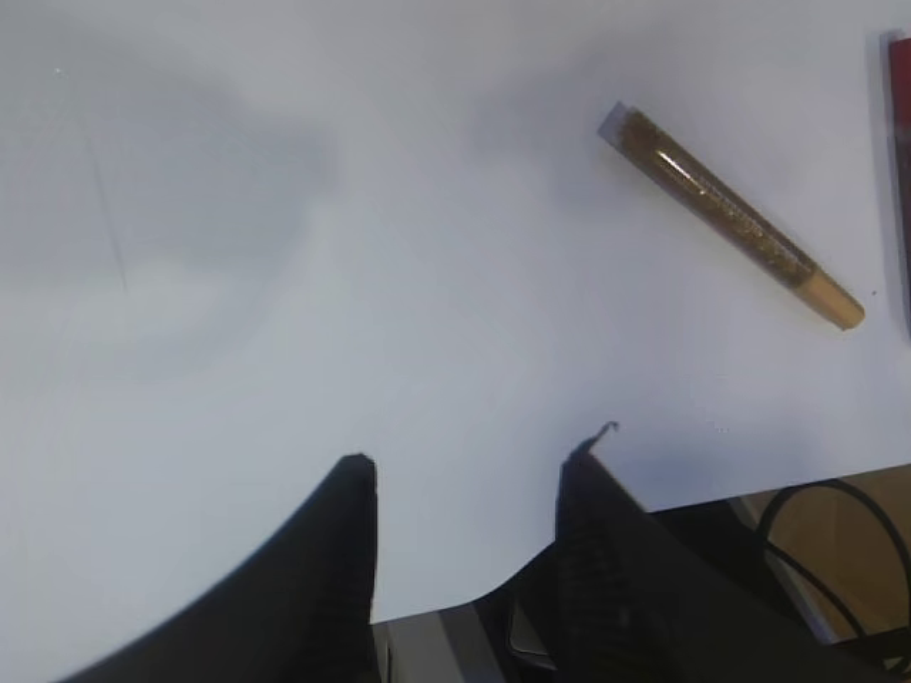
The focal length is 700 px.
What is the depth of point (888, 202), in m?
0.291
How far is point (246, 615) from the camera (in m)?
0.073
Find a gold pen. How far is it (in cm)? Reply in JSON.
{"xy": [729, 215], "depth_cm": 26.6}
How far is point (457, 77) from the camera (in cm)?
24.7
